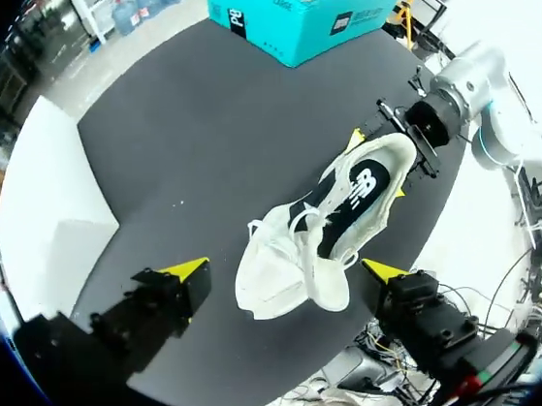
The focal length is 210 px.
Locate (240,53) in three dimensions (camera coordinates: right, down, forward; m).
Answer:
(-0.064, -0.291, 0.321)

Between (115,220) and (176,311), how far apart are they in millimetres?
291

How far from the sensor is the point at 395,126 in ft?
0.829

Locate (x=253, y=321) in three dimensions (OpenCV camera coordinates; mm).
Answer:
(-28, 175, 265)

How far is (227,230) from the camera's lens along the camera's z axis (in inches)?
11.04

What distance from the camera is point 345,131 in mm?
309

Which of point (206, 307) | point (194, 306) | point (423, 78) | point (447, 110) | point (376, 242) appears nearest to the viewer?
point (194, 306)

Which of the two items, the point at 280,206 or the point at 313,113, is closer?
the point at 280,206

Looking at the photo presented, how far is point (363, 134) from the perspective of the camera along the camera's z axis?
0.257 meters

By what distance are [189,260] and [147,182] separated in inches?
5.43

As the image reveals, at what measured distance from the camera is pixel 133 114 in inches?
11.61

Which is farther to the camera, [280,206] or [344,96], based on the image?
[344,96]

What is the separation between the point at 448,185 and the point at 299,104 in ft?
1.174

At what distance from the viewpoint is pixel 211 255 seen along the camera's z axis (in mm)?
275

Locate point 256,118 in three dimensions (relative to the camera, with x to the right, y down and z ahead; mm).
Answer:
(-24, -132, 303)

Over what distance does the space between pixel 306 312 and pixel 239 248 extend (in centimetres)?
13.8

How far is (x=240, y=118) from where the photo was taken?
302 millimetres

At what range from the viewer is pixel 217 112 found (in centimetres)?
30.1

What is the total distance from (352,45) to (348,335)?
598 mm

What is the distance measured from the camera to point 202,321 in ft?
0.857

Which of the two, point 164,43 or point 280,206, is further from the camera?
point 164,43

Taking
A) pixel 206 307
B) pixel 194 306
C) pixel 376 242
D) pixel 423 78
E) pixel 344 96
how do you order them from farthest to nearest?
pixel 423 78, pixel 344 96, pixel 376 242, pixel 206 307, pixel 194 306

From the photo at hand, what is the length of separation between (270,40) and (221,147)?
0.727 feet
